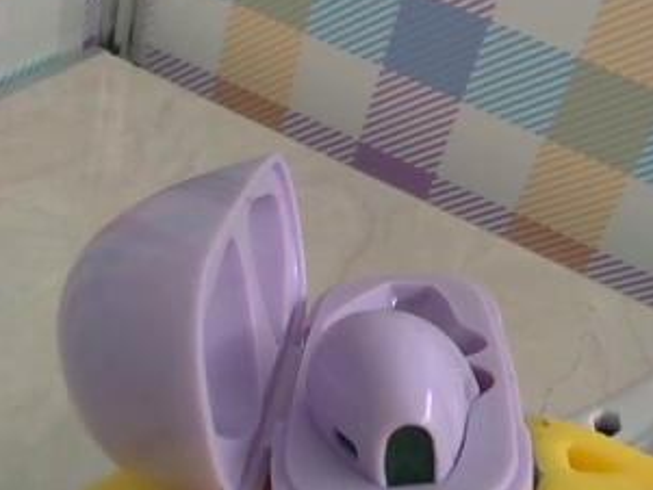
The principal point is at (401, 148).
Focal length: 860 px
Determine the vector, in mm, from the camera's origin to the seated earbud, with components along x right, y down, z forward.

(-1, 17, 61)

